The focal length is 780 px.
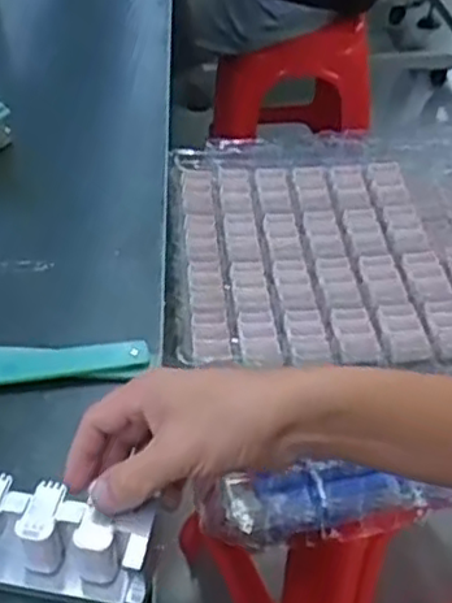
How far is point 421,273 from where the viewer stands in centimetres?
78.6

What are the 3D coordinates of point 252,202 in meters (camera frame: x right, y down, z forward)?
(0.029, -0.111, 0.882)

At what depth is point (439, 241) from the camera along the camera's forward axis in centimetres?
84.0

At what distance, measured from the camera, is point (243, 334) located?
28.22 inches

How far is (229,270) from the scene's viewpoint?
79.8 cm

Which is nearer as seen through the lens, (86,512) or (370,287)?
(86,512)

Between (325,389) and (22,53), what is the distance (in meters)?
1.161

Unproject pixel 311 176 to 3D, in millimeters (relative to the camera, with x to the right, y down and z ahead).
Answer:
(98, -145, 921)

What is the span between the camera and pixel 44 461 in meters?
0.518

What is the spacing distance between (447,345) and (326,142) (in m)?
0.395

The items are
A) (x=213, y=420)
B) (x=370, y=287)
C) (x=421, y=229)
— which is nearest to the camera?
(x=213, y=420)

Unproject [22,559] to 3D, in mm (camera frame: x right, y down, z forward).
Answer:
(-116, 147, 435)

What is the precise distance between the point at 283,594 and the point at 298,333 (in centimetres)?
45.0

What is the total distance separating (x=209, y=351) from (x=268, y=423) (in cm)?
29.3

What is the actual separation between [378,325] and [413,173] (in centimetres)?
27.5

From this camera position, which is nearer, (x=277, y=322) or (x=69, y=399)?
(x=69, y=399)

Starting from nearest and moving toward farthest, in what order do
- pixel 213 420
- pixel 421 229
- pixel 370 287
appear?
pixel 213 420, pixel 370 287, pixel 421 229

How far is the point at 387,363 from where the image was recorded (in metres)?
0.691

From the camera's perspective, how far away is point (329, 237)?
2.753 ft

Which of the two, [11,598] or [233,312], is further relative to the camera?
[233,312]

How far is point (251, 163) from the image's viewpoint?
948 mm

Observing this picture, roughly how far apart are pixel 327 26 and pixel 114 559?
5.263 ft

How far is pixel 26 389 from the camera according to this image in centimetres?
55.3
